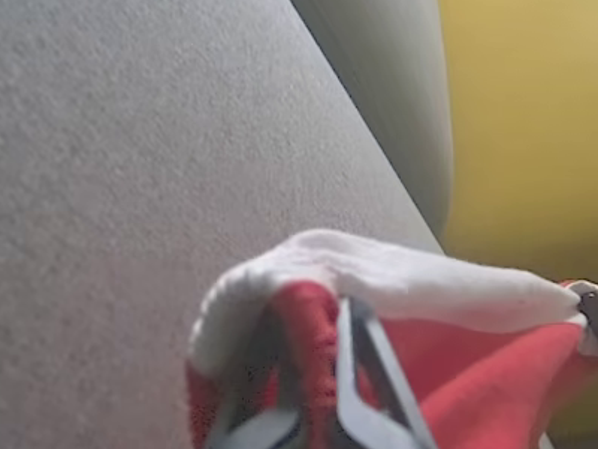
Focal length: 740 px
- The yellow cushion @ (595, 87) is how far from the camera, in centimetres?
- 76.2 centimetres.
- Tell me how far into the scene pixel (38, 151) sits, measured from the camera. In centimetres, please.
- 14.4 centimetres.
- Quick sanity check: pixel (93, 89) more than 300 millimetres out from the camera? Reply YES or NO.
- NO.
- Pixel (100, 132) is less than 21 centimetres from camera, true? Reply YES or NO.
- YES.
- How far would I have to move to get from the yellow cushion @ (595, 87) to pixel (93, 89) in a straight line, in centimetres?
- 70.6 centimetres.
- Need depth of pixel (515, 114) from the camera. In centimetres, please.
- 78.5 centimetres.
